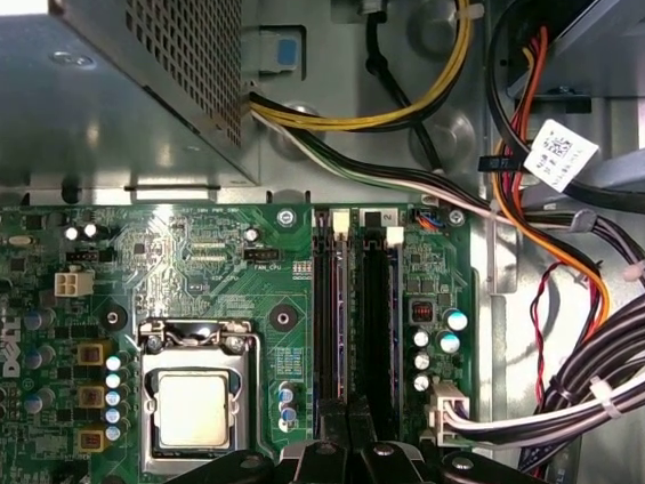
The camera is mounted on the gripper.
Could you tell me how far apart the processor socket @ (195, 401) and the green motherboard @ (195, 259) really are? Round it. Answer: It comes to 6 centimeters.
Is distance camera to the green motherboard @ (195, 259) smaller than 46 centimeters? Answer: yes
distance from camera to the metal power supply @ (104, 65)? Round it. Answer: 7 centimeters, roughly.
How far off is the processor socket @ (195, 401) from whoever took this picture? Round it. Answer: Approximately 19 centimeters.
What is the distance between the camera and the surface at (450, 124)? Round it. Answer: About 20 centimeters from the camera.
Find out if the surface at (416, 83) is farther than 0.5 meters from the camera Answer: no
